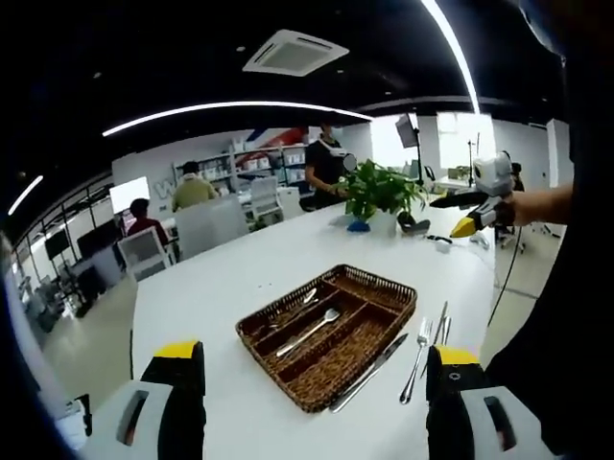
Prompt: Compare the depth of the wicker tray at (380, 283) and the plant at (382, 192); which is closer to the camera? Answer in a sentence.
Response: When the wicker tray at (380, 283) and the plant at (382, 192) are compared by distance to the camera, the closer is the wicker tray.

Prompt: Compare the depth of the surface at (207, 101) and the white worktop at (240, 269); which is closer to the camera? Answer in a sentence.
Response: When the surface at (207, 101) and the white worktop at (240, 269) are compared by distance to the camera, the closer is the white worktop at (240, 269).

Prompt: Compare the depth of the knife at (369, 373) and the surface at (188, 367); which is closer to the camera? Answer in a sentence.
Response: When the knife at (369, 373) and the surface at (188, 367) are compared by distance to the camera, the closer is the surface at (188, 367).

